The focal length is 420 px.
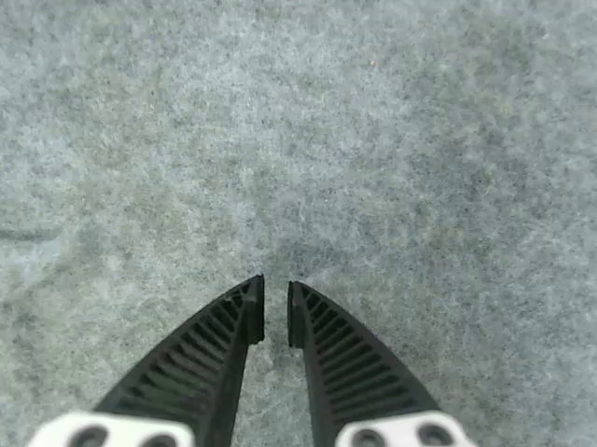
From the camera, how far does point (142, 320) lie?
5.89 inches

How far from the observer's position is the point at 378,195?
6.22 inches

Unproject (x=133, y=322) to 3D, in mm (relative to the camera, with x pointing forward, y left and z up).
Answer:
(149, 61, -35)

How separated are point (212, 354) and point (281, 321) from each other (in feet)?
0.181

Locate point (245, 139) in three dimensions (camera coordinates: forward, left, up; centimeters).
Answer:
(15.8, 2.3, 3.2)

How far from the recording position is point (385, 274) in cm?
15.5

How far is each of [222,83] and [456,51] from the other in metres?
0.092

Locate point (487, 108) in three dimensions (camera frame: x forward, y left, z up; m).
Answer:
(0.163, -0.070, 0.045)

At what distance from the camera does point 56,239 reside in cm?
15.1

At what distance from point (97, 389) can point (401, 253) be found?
0.118m

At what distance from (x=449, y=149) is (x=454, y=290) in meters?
0.053

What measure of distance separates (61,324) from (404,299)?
0.123 meters

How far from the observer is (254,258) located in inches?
6.05

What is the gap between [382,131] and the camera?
160 mm

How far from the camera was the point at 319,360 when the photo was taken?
95 millimetres

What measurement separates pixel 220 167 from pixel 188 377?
0.280ft

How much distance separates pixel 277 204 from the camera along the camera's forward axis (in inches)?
6.14

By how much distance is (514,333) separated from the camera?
0.155 m
